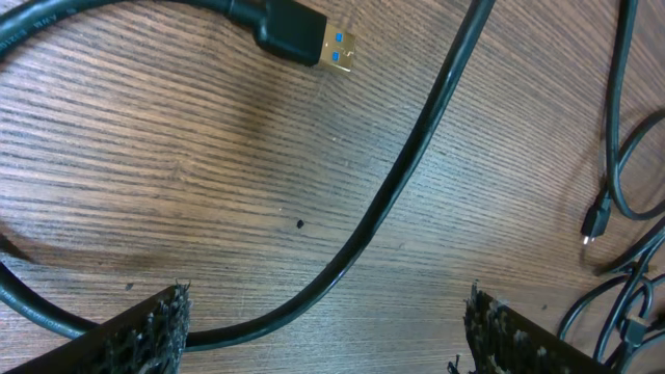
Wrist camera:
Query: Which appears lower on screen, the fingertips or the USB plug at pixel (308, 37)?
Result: The fingertips are lower in the camera image.
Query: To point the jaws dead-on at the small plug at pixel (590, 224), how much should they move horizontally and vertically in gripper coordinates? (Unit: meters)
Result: To center the small plug at pixel (590, 224) on the tool axis, the gripper moves 0.175 meters to the right and 0.050 meters down.
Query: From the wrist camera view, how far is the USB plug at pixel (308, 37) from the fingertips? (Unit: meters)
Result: The USB plug at pixel (308, 37) is 0.078 meters away.
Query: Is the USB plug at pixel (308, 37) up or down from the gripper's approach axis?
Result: In the end effector's frame, the vertical direction toward the USB plug at pixel (308, 37) is up.
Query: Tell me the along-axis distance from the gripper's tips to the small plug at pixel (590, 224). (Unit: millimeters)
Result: 122 millimeters more.
